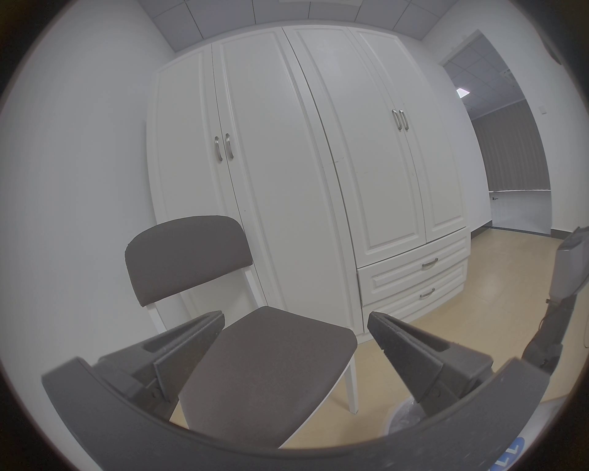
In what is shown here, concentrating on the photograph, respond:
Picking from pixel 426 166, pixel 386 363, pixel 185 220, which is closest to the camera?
pixel 185 220

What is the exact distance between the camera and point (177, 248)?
15.21 inches

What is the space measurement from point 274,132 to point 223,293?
682 mm

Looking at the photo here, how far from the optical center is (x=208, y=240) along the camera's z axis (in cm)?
46.1

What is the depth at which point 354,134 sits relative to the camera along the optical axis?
561mm

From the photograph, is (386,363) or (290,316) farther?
(386,363)

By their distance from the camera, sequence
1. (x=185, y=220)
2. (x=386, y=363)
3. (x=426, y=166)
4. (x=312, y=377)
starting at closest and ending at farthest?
(x=312, y=377) < (x=185, y=220) < (x=386, y=363) < (x=426, y=166)

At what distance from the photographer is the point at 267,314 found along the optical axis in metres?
0.48

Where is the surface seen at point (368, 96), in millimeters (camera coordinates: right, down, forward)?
(338, -634, 536)

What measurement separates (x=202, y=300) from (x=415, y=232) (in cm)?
101.3

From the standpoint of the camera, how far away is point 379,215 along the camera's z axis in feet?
2.00

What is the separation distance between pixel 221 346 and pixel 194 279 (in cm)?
20.2

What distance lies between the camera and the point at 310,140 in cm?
55.8

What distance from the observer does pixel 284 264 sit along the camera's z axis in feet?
2.02

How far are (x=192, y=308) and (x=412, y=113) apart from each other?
1415 mm

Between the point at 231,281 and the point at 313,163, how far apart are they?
567 mm

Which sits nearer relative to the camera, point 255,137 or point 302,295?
point 255,137

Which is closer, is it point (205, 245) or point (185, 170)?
point (205, 245)

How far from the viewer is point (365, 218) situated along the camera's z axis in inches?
23.99

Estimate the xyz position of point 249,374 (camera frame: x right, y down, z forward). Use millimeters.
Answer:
(-92, 283, 253)

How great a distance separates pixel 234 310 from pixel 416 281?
86.6 centimetres

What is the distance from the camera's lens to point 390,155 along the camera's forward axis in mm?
579

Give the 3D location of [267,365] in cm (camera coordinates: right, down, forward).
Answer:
(-5.7, 27.1, 27.5)
